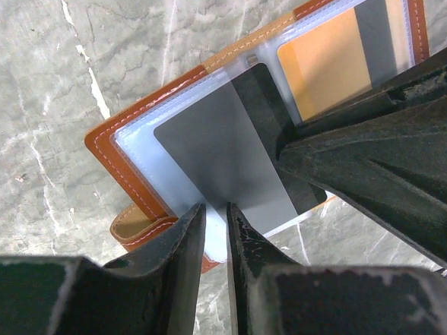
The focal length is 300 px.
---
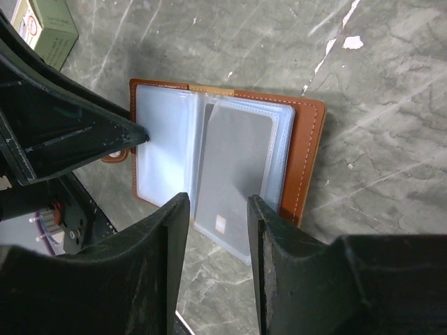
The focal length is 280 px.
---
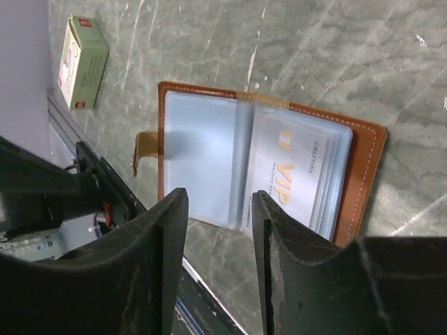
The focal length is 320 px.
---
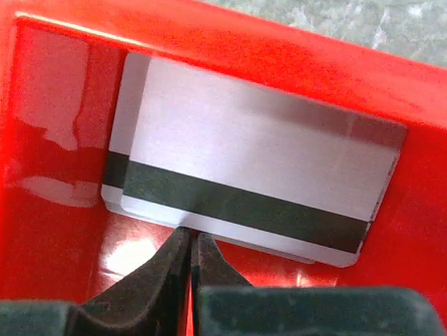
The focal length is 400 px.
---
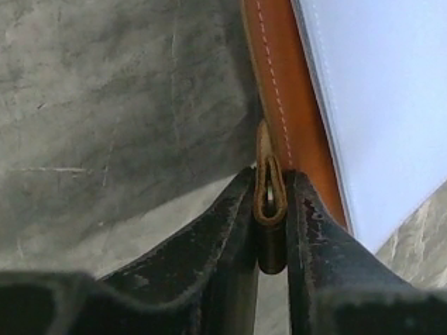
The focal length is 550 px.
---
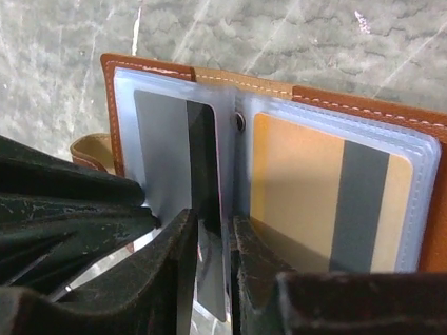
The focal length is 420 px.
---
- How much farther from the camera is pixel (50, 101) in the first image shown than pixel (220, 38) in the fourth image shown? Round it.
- 0.05m.
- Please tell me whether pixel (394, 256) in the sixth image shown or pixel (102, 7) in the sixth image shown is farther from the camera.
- Pixel (102, 7) in the sixth image shown.
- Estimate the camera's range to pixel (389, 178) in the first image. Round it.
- 0.11m.
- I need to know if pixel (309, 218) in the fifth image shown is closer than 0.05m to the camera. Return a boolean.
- False
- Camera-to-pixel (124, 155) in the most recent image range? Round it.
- 0.19m.
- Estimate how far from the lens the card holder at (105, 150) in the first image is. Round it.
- 0.12m.
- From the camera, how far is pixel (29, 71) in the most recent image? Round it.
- 0.26m.
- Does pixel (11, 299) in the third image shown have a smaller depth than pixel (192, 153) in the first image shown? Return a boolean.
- True
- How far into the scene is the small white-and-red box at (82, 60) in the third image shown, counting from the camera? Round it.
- 0.37m.
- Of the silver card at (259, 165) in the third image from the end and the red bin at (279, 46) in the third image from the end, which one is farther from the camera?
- The silver card.
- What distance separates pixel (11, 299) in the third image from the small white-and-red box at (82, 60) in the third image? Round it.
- 0.39m.
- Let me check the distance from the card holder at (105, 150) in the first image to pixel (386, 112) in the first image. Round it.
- 0.11m.
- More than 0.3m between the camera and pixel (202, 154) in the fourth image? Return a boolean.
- False
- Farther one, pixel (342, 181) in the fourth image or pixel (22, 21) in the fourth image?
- Pixel (342, 181) in the fourth image.
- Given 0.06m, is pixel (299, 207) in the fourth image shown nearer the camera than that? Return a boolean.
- False
